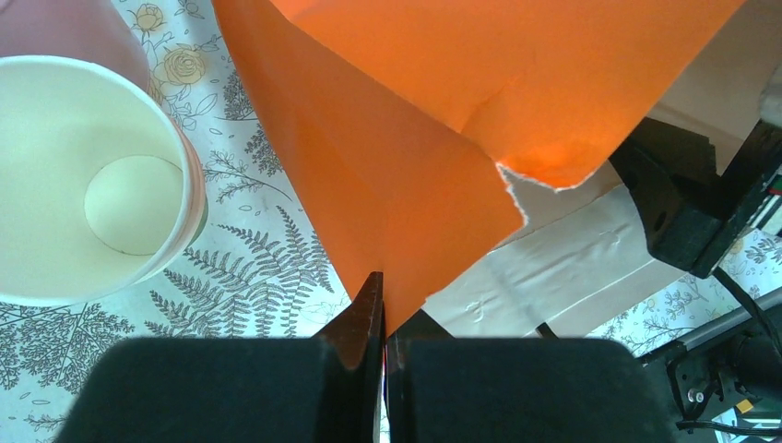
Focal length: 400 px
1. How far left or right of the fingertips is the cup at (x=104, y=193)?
left 6.6 inches
